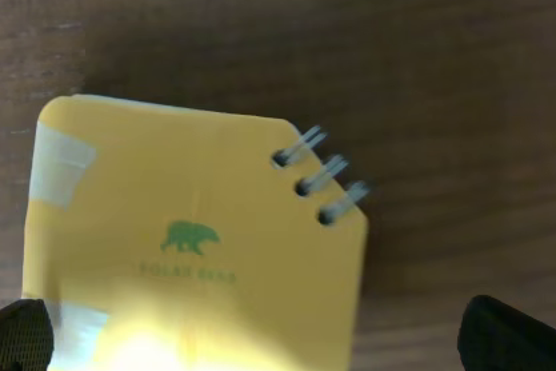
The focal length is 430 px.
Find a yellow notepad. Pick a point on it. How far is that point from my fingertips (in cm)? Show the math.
Where the fingertips would meet: at (251, 332), depth: about 9.5 cm
Yellow notepad: at (192, 275), depth: about 9.6 cm
Ahead = object depth - fingertip depth = 9.6 - 9.5 = 0.1 cm
Right of the fingertips: about -1.3 cm
Down from the fingertips: about -1.2 cm
Distance = sqrt(ahead^2 + right^2 + down^2) = sqrt(0.1^2 + (-1.3)^2 + (-1.2)^2) = 1.8 cm
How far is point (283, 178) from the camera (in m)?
0.099
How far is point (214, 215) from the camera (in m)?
0.097
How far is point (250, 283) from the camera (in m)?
0.096
